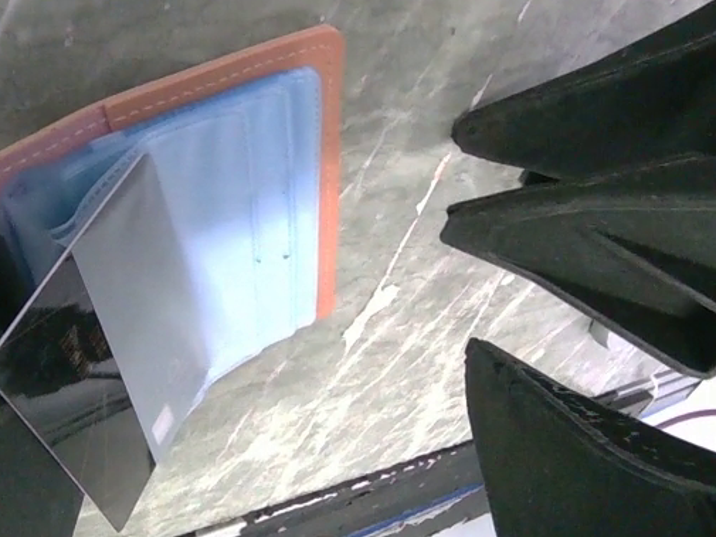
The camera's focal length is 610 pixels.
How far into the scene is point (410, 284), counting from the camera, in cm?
24.2 cm
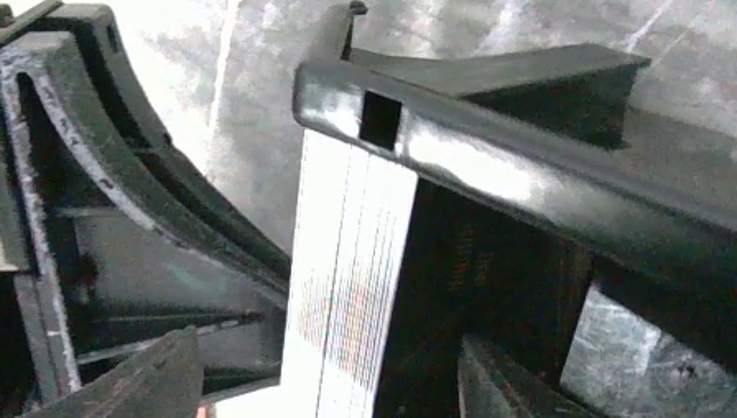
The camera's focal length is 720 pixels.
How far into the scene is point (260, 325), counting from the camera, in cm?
19.5 cm
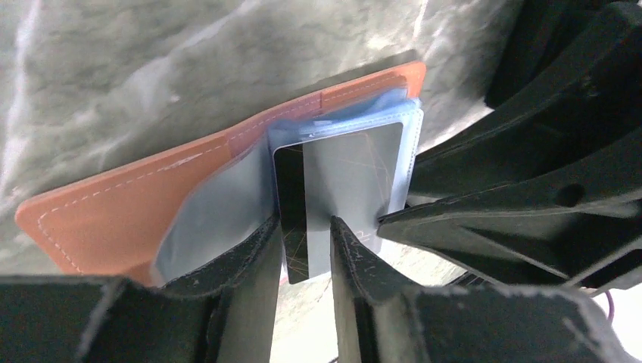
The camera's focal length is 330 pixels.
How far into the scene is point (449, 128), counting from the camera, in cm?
21.8 cm
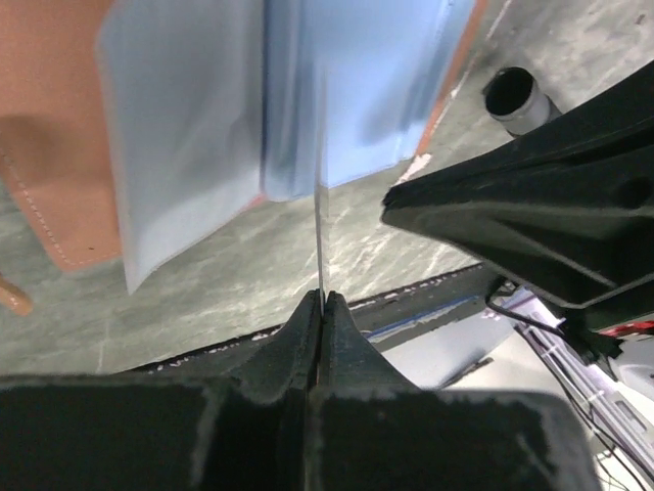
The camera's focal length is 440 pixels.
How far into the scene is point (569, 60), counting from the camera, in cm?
22.8 cm
